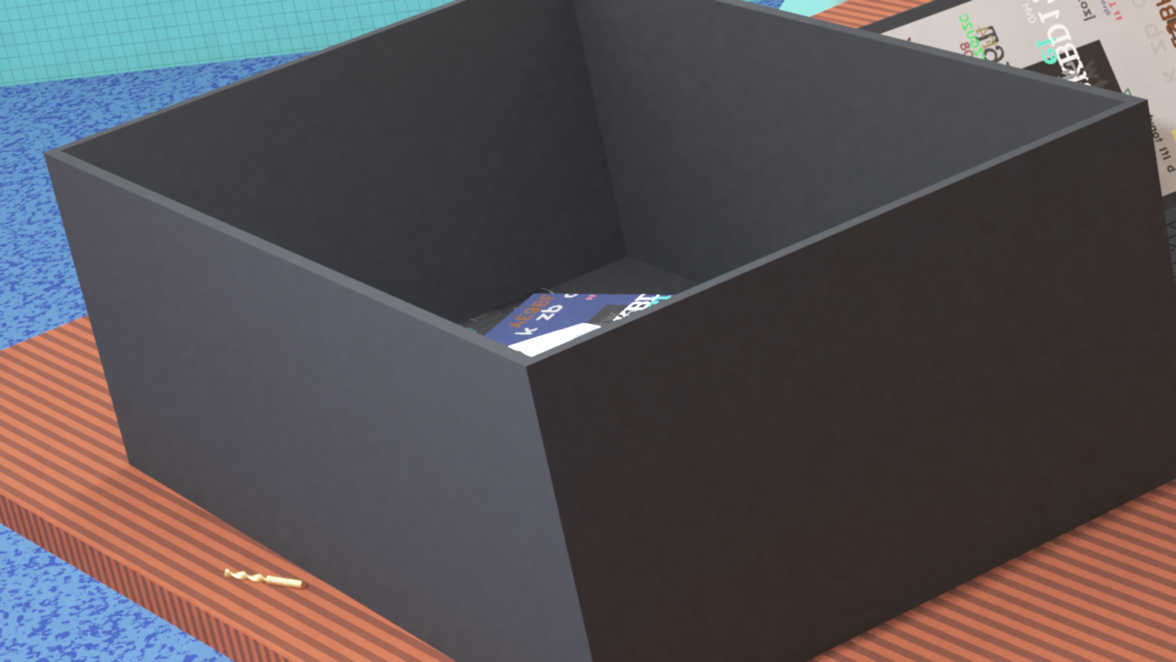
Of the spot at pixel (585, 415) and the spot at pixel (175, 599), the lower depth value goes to the spot at pixel (585, 415).
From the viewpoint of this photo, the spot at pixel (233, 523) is 2.1 meters away.
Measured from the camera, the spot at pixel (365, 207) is 2.3 meters away.
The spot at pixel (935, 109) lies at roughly 2.0 meters from the camera.
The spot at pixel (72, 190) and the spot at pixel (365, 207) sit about 0.2 meters from each other.
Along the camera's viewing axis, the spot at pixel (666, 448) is 1.7 meters out.
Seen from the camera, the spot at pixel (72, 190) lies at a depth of 2.1 meters.
